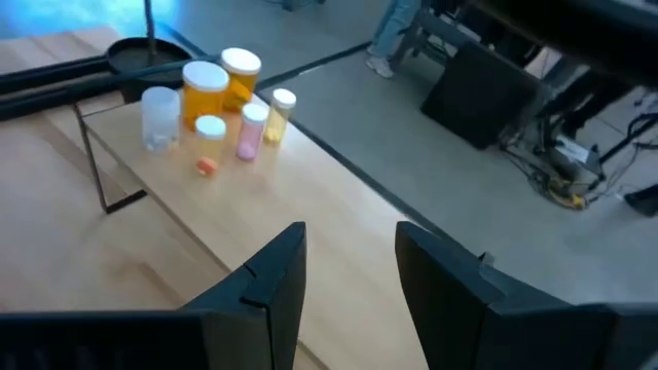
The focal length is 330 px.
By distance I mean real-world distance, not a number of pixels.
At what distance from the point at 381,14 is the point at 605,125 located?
2608 mm

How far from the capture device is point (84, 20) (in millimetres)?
2018

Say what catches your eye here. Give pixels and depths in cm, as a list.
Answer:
- shelf (236, 215): 32.2 cm

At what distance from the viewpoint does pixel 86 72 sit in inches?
21.86

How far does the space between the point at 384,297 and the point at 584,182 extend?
121.60 inches

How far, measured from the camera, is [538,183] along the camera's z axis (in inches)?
99.20

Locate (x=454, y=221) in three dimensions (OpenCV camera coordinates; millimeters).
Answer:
(739, 228, 1938)

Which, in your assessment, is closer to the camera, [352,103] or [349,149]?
[349,149]

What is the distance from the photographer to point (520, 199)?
230.4cm

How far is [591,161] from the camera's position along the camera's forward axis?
2.750 metres

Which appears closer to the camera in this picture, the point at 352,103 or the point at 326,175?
the point at 326,175

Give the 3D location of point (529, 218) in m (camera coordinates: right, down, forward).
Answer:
(1.342, 0.241, 2.203)

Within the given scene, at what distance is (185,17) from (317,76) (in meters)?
1.053

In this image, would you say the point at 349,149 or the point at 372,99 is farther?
the point at 372,99

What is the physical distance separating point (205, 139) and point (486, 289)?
284 mm

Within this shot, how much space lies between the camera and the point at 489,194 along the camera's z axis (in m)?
2.228

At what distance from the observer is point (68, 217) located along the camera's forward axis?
1.337 feet

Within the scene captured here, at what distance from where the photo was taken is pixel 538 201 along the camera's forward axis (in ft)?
7.760
